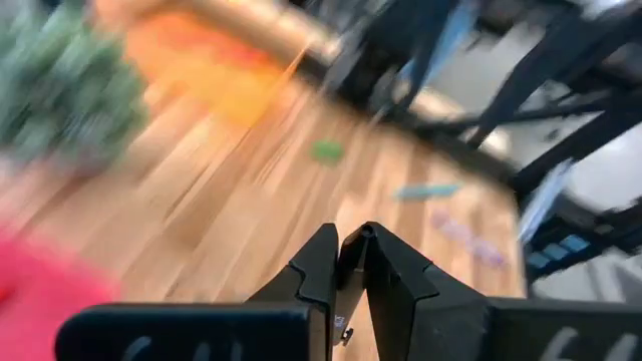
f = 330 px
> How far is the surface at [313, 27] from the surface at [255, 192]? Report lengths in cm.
43.9cm
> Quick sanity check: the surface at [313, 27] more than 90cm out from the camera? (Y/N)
N
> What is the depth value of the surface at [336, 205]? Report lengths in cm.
45.4cm
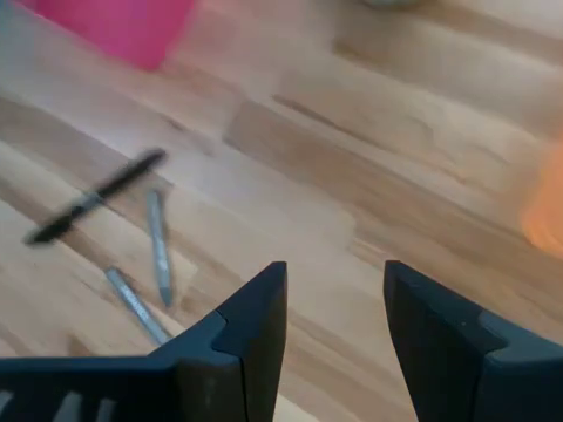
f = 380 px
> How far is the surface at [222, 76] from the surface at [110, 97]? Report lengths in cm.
10.3cm
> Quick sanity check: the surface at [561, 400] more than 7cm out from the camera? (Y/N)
N
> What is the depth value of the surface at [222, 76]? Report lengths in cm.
29.5cm
